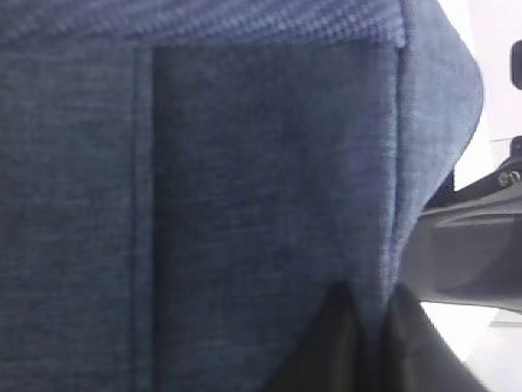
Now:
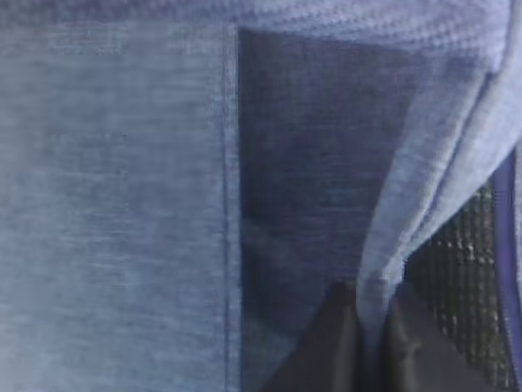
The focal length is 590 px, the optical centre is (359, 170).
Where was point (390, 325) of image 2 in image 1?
on the gripper
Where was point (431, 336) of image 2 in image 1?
on the gripper
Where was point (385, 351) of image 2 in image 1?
on the gripper
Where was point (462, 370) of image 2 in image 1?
on the gripper
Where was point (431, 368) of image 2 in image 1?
on the gripper
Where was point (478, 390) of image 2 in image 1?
on the gripper
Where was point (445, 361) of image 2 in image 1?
on the gripper
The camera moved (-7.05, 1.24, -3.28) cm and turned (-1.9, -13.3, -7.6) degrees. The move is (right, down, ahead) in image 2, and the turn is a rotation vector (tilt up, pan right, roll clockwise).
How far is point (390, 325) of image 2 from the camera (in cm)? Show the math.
Same point in image 1: it moves with the camera, so can't triangulate
Depth by eye ≈ 10.0 cm
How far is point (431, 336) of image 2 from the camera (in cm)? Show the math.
Same point in image 1: it moves with the camera, so can't triangulate
Depth by eye ≈ 9.5 cm
